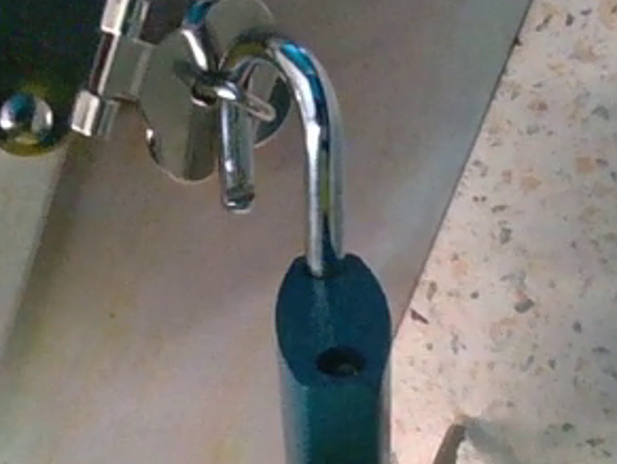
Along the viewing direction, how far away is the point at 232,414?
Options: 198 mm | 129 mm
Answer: 129 mm
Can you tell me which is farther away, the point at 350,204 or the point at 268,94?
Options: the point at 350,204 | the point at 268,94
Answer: the point at 350,204
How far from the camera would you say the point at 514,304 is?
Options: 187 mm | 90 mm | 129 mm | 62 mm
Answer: 129 mm
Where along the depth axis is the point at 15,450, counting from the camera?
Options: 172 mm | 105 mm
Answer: 105 mm
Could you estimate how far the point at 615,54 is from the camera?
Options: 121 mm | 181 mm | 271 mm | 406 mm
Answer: 121 mm
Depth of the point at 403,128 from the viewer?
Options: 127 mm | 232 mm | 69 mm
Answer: 127 mm
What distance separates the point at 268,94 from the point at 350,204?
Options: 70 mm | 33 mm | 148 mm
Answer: 33 mm
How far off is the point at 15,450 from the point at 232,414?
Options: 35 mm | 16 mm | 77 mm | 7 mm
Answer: 35 mm
